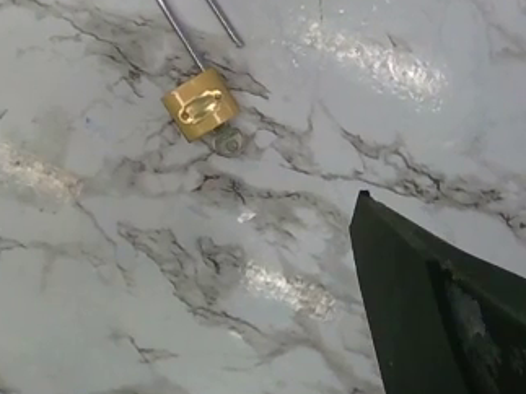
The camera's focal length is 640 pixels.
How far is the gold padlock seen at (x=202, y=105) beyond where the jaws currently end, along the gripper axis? Approximately 12.5 cm
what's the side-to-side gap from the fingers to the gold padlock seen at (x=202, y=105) Right by 1.1 cm
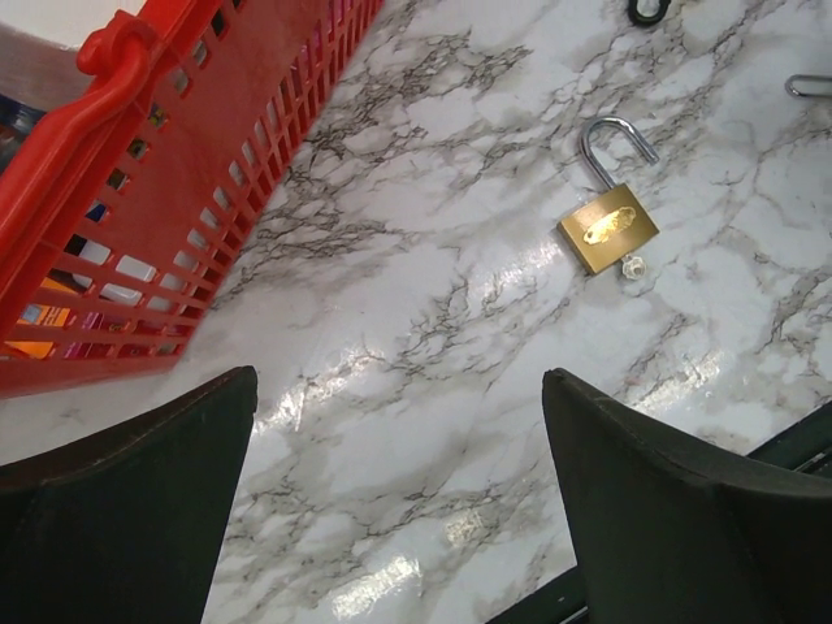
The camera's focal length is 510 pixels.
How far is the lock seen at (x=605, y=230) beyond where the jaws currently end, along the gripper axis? Approximately 22.8 cm
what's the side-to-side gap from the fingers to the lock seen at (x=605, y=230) Right by 15.3 cm
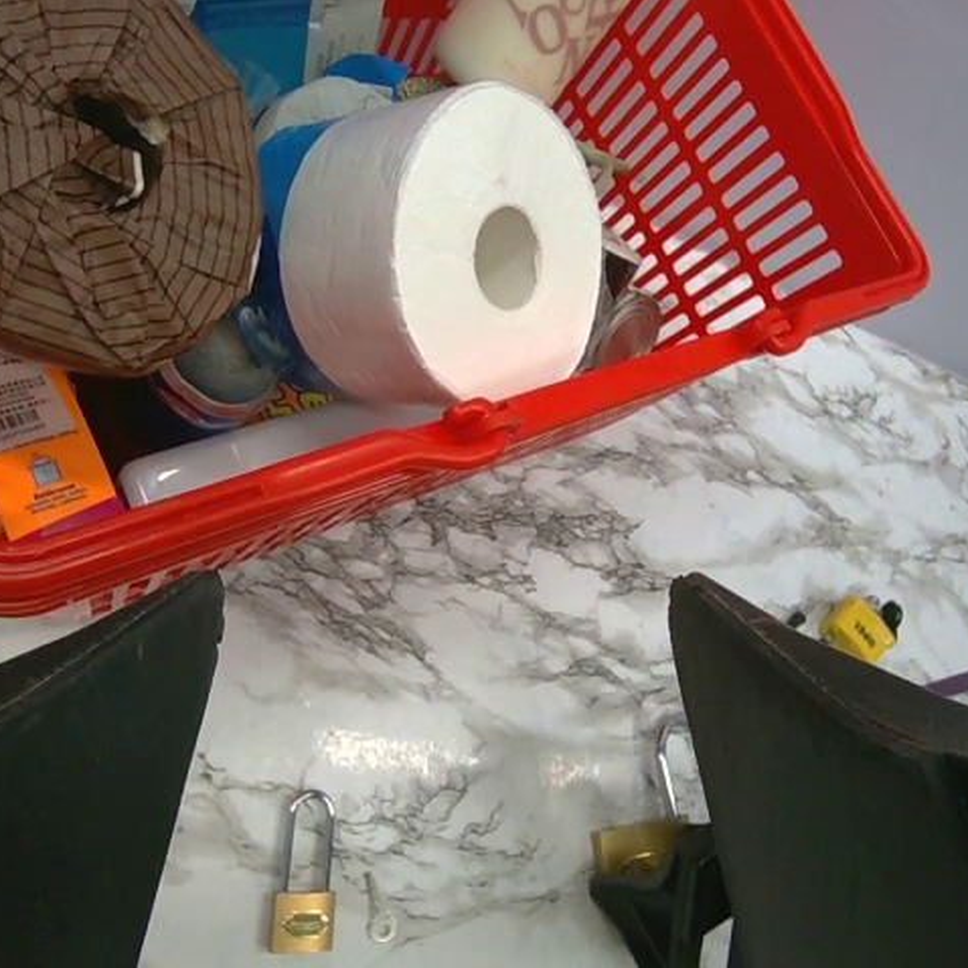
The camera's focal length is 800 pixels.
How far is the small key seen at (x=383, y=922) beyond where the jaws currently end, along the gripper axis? Approximately 0.9 cm
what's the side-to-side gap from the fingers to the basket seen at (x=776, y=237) Right by 18.2 cm
